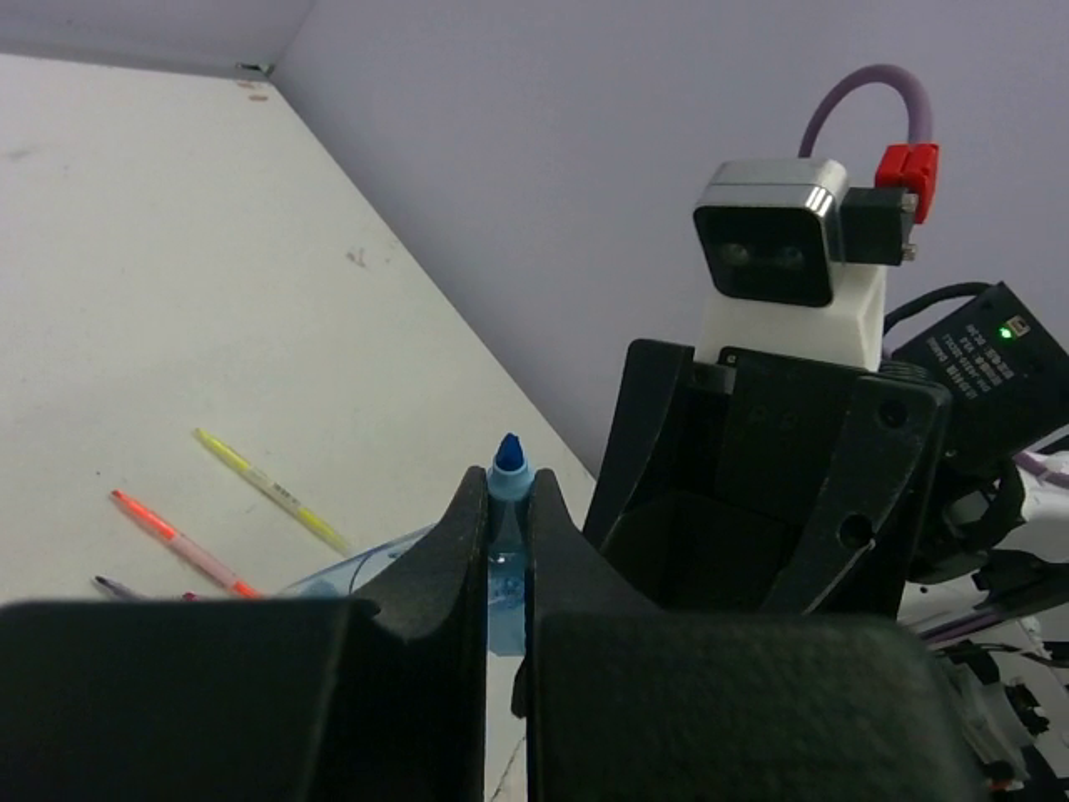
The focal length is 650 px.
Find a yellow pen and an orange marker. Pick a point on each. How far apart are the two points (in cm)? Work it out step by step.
Yellow pen: pixel (212, 443), depth ≈ 46.1 cm
Orange marker: pixel (179, 543), depth ≈ 40.6 cm
Offset in the image plane ≈ 6.0 cm
Depth offset = 46.1 - 40.6 = 5.5 cm
Total distance = √(offset in the image plane² + depth offset²) = √(6.0² + 5.5²) = 8.1 cm
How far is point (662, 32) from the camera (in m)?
0.660
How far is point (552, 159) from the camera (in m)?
0.744
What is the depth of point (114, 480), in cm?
40.6
